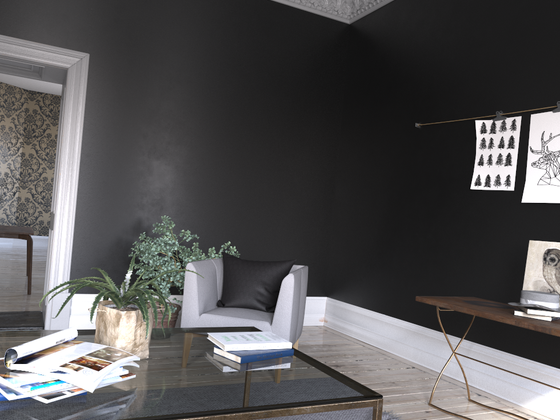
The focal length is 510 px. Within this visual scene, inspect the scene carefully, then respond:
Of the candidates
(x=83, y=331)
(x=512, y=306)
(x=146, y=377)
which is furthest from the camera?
(x=512, y=306)

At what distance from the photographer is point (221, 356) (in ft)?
6.70

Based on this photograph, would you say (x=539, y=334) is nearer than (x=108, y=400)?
No

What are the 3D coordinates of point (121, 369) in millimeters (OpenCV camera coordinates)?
(-497, 500, 1579)

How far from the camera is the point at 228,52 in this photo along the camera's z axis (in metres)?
5.29

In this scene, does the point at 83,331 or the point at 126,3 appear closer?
the point at 83,331

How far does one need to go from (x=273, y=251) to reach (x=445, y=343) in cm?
210

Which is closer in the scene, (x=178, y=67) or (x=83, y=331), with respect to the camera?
(x=83, y=331)

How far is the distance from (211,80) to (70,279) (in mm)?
2374

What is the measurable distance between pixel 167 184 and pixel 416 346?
9.20 feet

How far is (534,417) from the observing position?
330 centimetres

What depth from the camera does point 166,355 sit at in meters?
2.00

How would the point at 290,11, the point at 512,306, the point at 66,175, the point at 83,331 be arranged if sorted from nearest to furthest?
the point at 83,331, the point at 512,306, the point at 66,175, the point at 290,11

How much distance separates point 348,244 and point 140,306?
3.92m

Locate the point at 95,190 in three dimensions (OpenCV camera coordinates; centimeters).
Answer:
(-172, -19, 471)

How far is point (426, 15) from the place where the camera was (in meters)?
4.81

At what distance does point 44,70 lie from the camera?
4710mm

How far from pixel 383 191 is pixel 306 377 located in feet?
11.5

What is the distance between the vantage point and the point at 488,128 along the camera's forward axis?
4025 mm

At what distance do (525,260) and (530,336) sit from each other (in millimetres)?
528

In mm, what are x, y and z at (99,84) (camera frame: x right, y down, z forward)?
(-1678, -1160, 4719)

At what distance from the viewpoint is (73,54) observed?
4.59 meters

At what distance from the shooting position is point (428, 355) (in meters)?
4.34
